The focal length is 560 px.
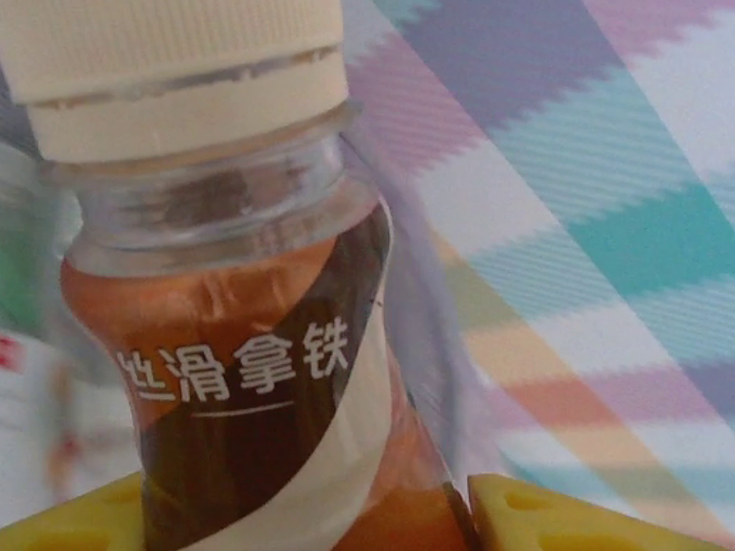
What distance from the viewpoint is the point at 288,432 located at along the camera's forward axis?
62mm

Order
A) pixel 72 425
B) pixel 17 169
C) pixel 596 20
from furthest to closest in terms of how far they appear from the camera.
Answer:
1. pixel 596 20
2. pixel 17 169
3. pixel 72 425

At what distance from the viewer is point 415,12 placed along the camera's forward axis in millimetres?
314

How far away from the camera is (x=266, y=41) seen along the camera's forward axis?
0.056 meters

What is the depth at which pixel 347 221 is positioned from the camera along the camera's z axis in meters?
0.062

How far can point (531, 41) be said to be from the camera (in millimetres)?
306

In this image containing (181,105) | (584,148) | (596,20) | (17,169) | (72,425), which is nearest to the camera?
(181,105)

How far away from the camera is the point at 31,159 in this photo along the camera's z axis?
218mm

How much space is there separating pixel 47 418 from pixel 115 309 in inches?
5.95

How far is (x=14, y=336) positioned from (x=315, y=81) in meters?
0.167

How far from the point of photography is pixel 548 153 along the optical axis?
356mm

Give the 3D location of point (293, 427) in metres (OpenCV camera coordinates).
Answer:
(-0.008, 0.017, 0.062)

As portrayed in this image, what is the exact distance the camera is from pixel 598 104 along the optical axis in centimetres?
32.1

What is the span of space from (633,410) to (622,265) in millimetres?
204

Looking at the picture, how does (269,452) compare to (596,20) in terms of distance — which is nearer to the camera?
(269,452)

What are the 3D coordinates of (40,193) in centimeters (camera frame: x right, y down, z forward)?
(-12.8, -3.2, 20.8)

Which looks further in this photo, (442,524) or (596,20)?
(596,20)

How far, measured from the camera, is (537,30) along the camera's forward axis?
0.301 metres

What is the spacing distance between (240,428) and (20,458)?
5.92 inches

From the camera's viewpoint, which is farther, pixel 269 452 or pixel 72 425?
pixel 72 425

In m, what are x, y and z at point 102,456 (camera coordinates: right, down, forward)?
(-0.084, 0.057, 0.168)

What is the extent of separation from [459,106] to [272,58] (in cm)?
31.2

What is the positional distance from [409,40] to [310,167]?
29.5cm
